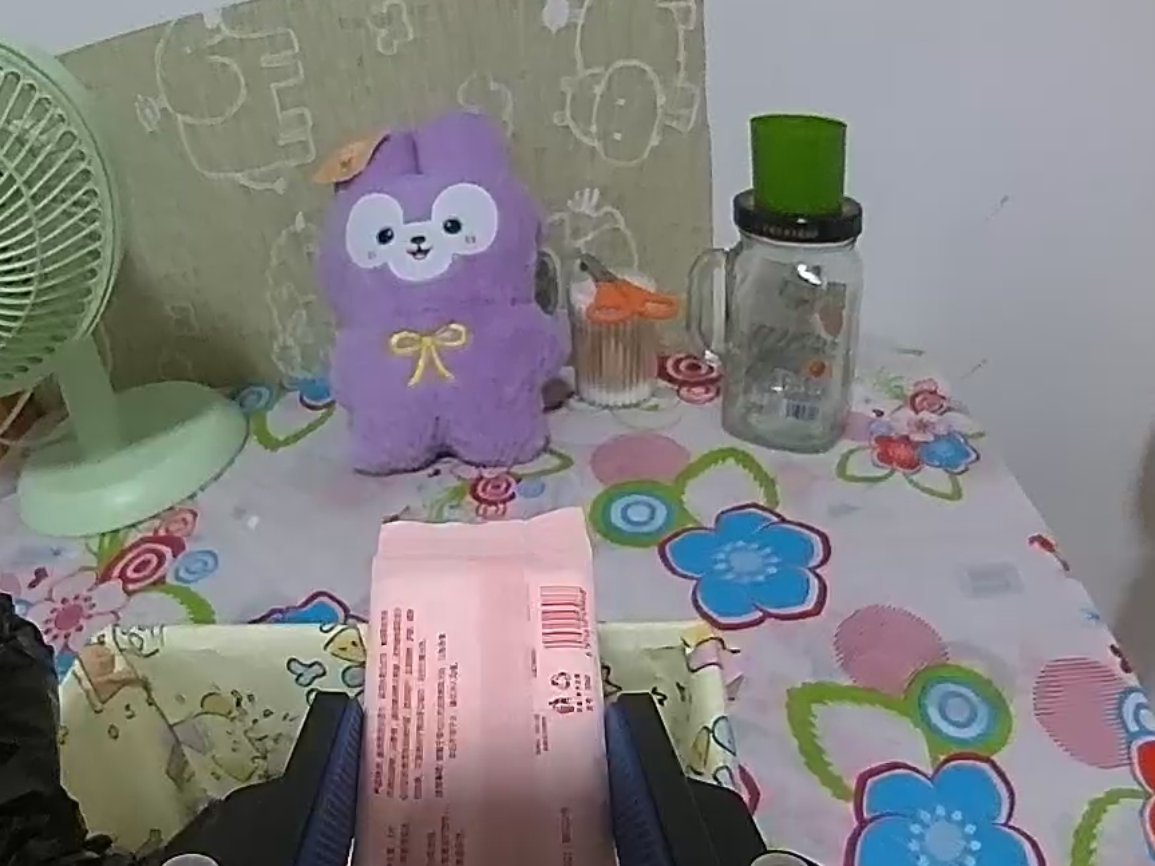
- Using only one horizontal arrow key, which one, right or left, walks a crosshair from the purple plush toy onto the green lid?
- Right
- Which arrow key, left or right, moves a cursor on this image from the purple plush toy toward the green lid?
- Right
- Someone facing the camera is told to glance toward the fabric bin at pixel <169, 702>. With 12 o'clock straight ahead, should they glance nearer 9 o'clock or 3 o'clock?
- 3 o'clock
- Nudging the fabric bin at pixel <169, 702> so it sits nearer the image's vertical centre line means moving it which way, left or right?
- Right
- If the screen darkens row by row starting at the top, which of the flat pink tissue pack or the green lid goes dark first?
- The green lid
